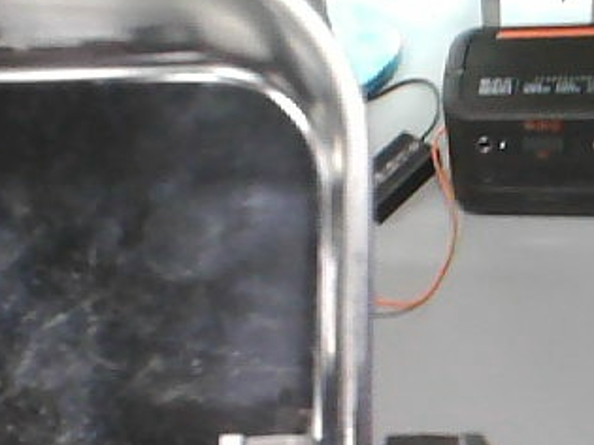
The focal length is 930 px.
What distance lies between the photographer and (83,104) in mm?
210

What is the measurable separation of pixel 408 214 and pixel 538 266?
24.0 centimetres

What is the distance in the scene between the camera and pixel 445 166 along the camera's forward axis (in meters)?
1.595

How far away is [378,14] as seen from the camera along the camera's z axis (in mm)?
1865

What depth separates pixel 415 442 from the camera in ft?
0.358

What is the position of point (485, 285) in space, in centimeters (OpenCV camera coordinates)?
(29.1, 9.8, 143.1)

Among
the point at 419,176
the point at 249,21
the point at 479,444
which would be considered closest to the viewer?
the point at 479,444

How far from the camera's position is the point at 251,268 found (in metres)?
0.191

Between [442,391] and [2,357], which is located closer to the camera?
[2,357]

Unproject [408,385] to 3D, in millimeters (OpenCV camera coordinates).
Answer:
(162, 238, 1351)

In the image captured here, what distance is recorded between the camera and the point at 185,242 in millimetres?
199

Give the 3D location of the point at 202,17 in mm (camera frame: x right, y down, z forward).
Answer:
(-18, -40, 184)

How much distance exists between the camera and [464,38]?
1.455 metres

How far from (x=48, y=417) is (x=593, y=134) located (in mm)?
1245

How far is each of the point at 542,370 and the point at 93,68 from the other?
119.8 cm

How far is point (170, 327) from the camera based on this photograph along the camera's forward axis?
0.636 feet

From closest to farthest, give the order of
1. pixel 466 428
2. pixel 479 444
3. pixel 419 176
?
pixel 479 444, pixel 466 428, pixel 419 176

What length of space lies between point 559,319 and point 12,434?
4.109 ft

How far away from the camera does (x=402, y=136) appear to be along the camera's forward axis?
5.270ft

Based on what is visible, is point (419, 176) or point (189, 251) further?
point (419, 176)

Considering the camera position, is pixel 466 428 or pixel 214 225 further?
pixel 466 428

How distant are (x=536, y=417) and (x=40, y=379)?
116.5 centimetres

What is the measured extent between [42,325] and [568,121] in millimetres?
1218
